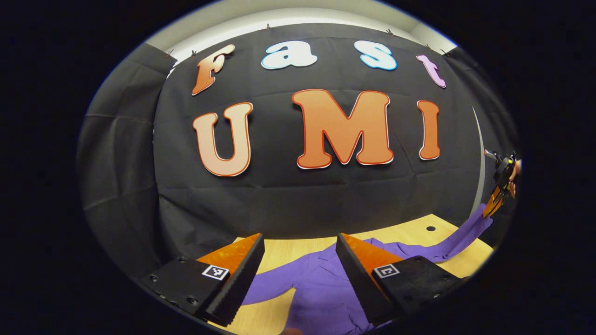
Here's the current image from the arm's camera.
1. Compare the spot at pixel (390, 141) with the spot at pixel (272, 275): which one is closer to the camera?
spot at pixel (272, 275)
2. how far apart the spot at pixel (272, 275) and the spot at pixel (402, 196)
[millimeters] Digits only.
674
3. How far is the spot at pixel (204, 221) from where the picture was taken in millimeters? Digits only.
691
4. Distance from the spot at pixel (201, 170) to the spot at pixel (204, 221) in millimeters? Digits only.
344
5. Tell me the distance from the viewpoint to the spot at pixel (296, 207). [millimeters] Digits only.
623
